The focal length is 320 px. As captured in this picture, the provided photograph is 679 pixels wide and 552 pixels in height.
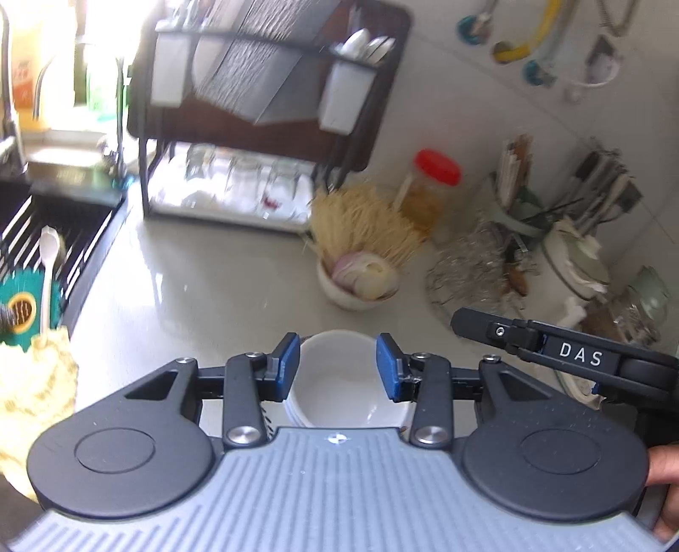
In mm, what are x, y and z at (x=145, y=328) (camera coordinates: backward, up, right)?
(-330, -75, -233)

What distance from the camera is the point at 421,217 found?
584 millimetres

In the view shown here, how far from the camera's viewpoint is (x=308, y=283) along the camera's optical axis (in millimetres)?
467

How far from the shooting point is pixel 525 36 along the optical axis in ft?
1.240

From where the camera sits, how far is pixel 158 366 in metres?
0.308

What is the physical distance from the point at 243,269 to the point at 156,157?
23.6 centimetres

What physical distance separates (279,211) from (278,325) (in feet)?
0.658

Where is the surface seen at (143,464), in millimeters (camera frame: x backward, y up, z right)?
(-43, -38, -37)

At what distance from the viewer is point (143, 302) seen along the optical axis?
35.0cm

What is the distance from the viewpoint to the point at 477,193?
595 millimetres

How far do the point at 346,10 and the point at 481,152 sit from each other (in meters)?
0.406

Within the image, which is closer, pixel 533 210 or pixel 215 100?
pixel 215 100

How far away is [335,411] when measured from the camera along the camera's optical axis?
1.085 ft

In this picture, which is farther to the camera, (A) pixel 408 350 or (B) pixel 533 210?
(B) pixel 533 210

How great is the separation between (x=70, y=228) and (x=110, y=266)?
0.220m

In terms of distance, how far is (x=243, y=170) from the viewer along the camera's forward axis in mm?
477

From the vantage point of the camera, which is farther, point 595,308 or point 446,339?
point 595,308

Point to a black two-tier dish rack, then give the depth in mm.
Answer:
(263, 111), 366 mm
